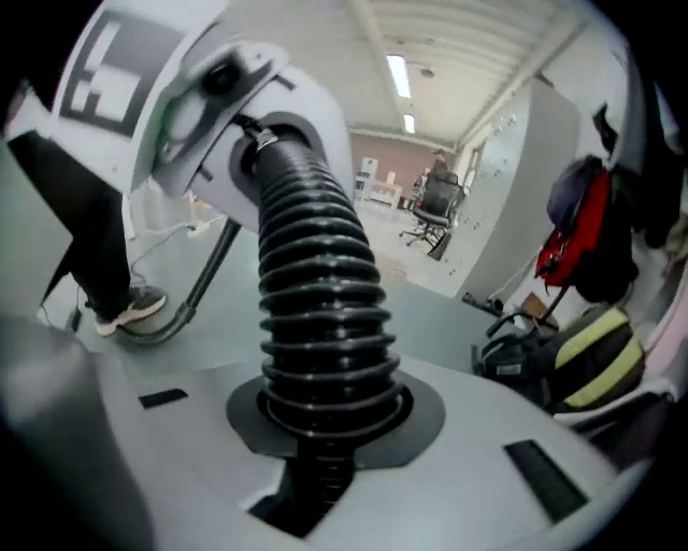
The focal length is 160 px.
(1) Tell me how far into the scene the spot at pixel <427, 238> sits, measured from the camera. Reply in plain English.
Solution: The camera is 226 cm from the spot at pixel <427, 238>.
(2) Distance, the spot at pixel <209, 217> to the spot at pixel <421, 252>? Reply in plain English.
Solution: approx 245 cm
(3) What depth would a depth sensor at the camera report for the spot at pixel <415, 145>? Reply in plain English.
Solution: Roughly 430 cm from the viewpoint.
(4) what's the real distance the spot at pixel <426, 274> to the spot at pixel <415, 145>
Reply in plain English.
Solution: Roughly 518 cm.
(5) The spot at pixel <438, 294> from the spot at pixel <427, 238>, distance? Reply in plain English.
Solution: I'd say 185 cm.
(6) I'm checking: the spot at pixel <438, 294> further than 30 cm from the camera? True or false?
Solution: True.
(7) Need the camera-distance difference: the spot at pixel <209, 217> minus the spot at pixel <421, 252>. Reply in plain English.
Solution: Roughly -111 cm.
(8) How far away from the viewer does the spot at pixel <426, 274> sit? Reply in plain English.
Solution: The spot at pixel <426, 274> sits about 162 cm away.
